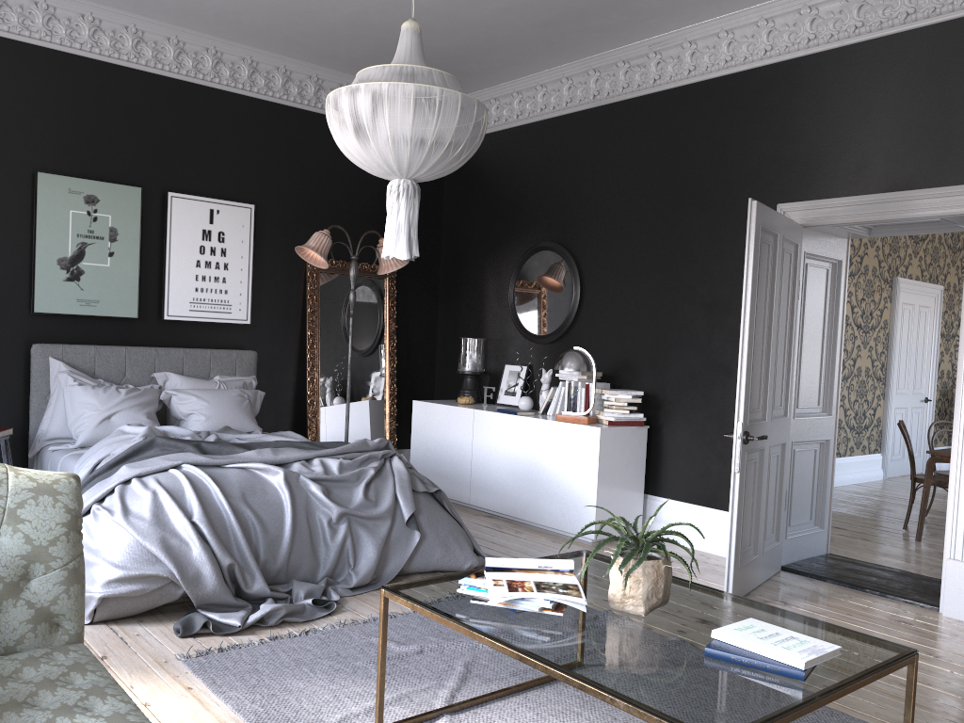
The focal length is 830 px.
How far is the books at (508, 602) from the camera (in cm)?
291.4
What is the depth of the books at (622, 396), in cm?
656.8
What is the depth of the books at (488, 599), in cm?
293.2
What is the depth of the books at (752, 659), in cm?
250.3
